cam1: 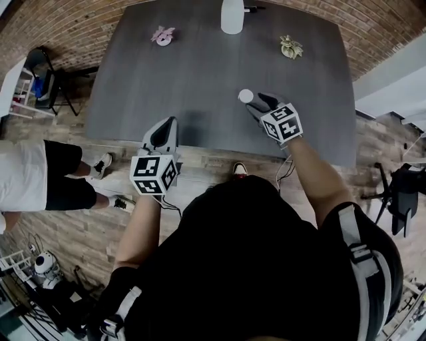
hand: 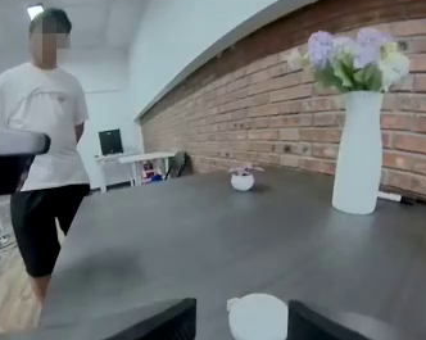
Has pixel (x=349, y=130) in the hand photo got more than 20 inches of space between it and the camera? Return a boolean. false
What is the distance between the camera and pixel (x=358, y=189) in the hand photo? around 12.1 inches
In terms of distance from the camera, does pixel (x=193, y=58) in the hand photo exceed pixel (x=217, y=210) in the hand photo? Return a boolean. true
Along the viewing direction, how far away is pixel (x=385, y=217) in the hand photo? around 10.9 inches
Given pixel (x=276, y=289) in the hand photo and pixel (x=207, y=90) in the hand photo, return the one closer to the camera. pixel (x=276, y=289) in the hand photo
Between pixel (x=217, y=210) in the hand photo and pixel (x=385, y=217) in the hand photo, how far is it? around 13.5 inches
